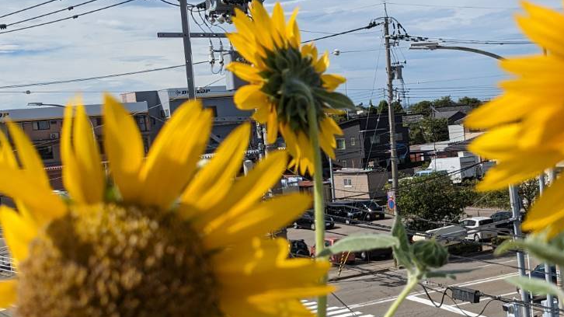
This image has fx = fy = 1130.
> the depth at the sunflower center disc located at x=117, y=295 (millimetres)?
Depth: 405 mm.
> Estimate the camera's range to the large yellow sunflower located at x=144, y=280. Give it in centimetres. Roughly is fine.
It's roughly 41 cm from the lens.
